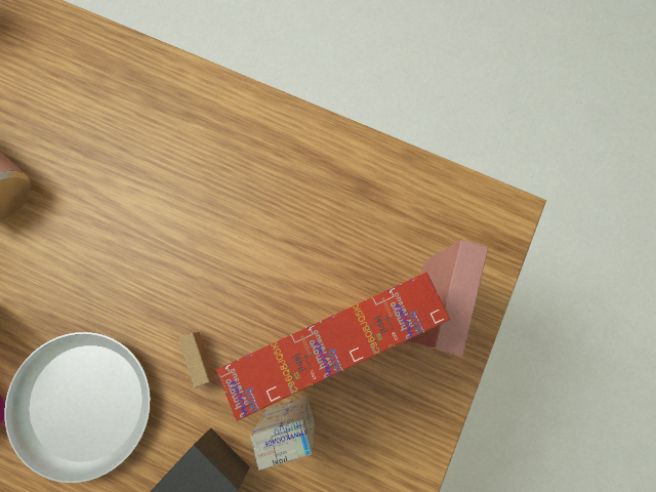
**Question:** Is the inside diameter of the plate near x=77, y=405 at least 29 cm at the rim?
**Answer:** no

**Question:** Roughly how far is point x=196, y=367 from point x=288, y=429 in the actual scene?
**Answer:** 13 cm

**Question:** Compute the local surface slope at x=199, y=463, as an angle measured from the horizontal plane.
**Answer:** 0 deg

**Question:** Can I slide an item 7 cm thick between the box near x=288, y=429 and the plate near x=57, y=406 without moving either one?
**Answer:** yes

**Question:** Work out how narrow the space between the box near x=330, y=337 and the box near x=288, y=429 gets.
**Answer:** 3 cm

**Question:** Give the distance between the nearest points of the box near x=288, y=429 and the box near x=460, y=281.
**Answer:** 11 cm

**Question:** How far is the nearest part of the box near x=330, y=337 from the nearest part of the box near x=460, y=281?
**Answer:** 1 cm

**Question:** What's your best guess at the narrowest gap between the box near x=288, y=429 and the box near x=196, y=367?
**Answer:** 6 cm

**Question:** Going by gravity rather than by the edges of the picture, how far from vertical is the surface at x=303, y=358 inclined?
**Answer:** 90 deg

